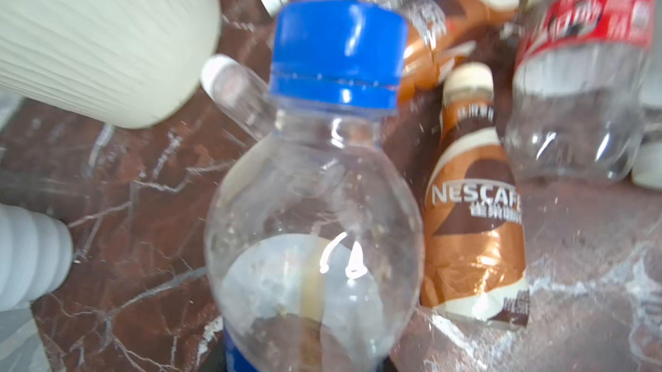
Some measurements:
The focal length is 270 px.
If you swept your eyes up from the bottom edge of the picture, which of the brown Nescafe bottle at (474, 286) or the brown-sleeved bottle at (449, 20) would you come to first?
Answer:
the brown Nescafe bottle
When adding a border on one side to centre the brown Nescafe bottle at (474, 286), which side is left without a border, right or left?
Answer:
left
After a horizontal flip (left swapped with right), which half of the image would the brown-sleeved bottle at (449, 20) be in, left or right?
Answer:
left
